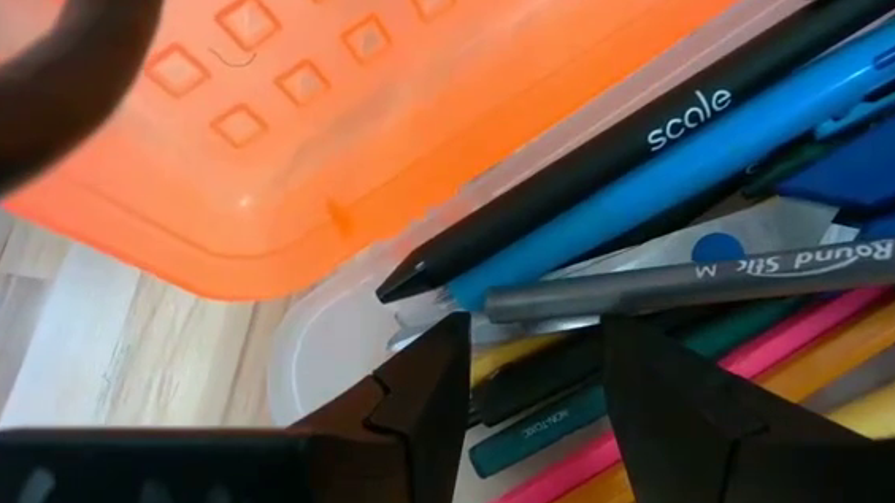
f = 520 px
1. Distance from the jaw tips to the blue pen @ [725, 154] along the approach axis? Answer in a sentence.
In the gripper's forward direction, the gap from the tips to the blue pen @ [725, 154] measures 7 mm.
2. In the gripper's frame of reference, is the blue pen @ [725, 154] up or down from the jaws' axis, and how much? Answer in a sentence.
The TCP, moving up or down in the tool frame to center on the blue pen @ [725, 154], needs to go 38 mm up.
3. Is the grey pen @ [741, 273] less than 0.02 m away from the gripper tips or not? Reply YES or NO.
NO
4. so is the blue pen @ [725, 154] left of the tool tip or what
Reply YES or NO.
NO
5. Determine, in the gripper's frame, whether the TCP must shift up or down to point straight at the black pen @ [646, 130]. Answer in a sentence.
For pointing at the black pen @ [646, 130], the required vertical shift in the gripper's own frame is up.
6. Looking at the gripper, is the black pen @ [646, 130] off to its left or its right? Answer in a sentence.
For alignment with the black pen @ [646, 130], the direction of travel is right.
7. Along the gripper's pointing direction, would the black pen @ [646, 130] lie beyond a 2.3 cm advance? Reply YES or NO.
NO
